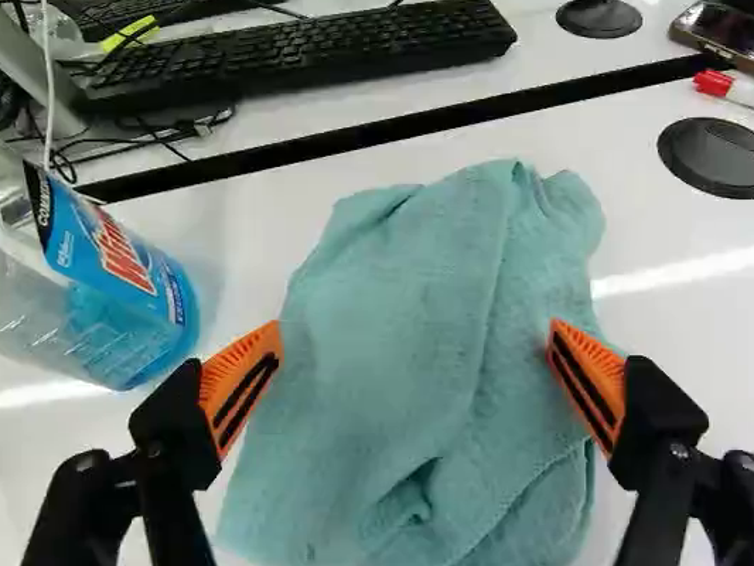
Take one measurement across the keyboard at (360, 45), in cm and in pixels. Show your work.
True size ≈ 42.6 cm
Edges: (90, 88), (507, 23)
Size in the image = √((507 − 90)² + (88 − 23)²) = 422 px
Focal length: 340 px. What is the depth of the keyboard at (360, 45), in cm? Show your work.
Depth = focal length × true size ÷ size in the image = 340 × 42.6 ÷ 422 = 34.3 cm
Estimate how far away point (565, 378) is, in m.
0.16
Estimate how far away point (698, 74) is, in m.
0.29
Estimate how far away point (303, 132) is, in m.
0.32
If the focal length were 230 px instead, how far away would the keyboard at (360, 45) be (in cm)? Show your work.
Depth = focal length × true size ÷ size in the image = 230 × 42.6 ÷ 422 = 23.2 cm
